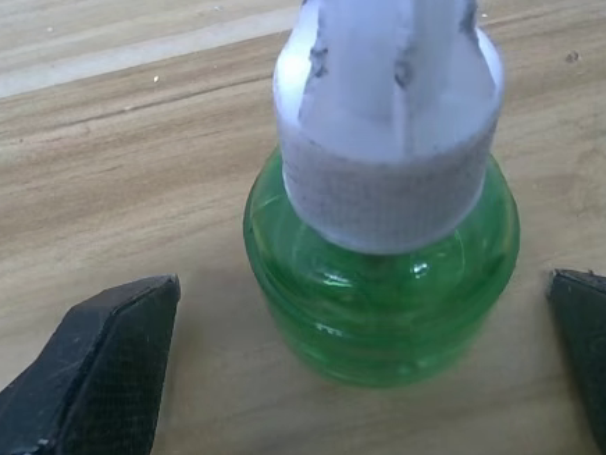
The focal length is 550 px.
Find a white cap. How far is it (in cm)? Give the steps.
Pixel: (394, 131)
Edge pixels: (274, 85), (502, 85)
Span in pixels = 502 - 274 = 228 px
Real span: about 2.4 cm
Depth = focal length * real span / span in pixels = 550 * 2.4 / 228 = 5.8 cm
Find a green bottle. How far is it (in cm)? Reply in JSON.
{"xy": [381, 219], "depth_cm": 6.2}
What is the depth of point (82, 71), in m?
0.152
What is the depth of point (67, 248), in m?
0.122
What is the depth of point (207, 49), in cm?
15.3
